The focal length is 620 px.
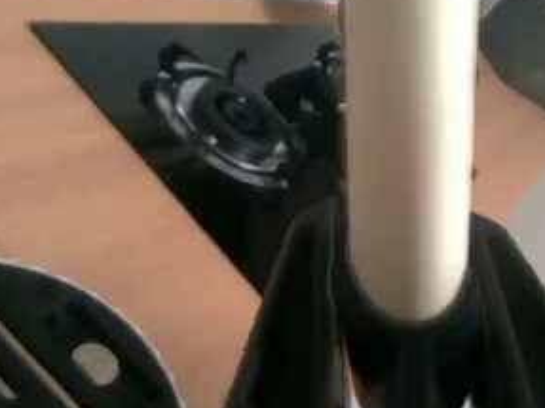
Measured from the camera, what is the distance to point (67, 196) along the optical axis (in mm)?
553

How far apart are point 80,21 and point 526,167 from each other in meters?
0.83

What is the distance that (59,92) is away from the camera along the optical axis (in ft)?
2.03

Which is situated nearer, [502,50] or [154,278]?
[154,278]

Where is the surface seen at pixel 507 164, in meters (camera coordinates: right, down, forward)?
(0.439, -0.076, 1.103)

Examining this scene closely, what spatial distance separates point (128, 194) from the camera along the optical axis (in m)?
0.59

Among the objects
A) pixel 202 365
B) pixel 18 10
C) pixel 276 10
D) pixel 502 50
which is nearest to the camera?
pixel 202 365

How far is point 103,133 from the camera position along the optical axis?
2.011ft

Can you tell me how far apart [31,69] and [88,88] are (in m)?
0.05

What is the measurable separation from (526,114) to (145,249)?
105.7 centimetres

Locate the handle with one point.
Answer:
(413,82)

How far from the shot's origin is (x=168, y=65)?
0.71m

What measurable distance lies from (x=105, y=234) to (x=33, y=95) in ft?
0.50

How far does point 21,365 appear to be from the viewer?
23.4 cm

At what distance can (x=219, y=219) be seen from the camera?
62.1cm

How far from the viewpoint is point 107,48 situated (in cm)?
68.6

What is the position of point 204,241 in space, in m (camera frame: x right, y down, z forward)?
(-0.062, 0.037, 0.601)

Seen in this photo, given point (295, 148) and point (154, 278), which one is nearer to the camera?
point (154, 278)

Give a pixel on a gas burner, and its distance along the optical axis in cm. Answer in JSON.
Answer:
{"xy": [223, 111], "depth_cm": 69.2}
